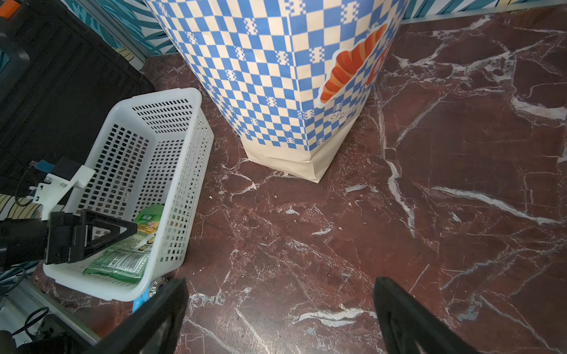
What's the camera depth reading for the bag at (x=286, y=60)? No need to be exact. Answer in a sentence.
The camera depth at the bag at (x=286, y=60) is 17 cm.
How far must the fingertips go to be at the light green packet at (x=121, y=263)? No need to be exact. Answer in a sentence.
The distance from the fingertips to the light green packet at (x=121, y=263) is 37 cm.
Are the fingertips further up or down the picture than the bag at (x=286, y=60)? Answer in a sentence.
In the picture, the fingertips appear further down.
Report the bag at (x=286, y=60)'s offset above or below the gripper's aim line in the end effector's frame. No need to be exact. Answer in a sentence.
In the wrist camera image, the vertical offset of the bag at (x=286, y=60) from the gripper's pointing line is 9 cm up.
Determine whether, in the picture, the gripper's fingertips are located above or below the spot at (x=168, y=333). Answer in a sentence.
The gripper's fingertips appear above the spot at (x=168, y=333) in the picture.
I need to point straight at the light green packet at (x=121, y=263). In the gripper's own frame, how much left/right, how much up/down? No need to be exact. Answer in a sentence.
To line the gripper up with the light green packet at (x=121, y=263) in its own frame, it should move 26 cm left and 19 cm down.
